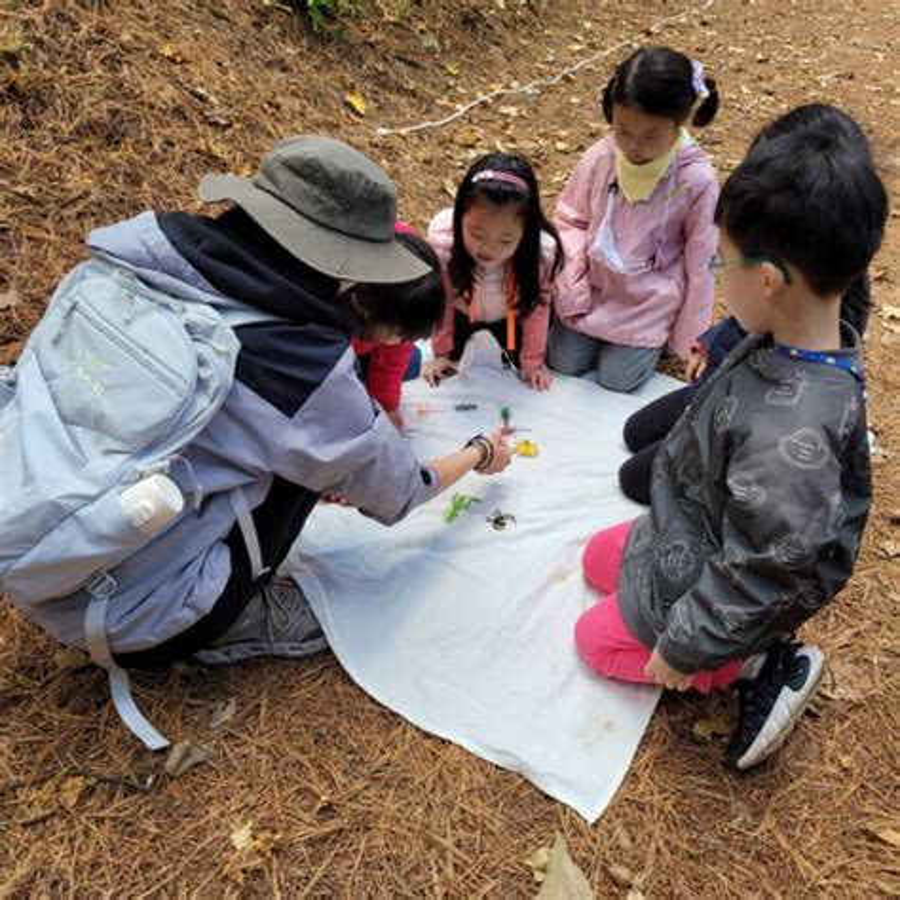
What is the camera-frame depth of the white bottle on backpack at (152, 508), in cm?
158.9
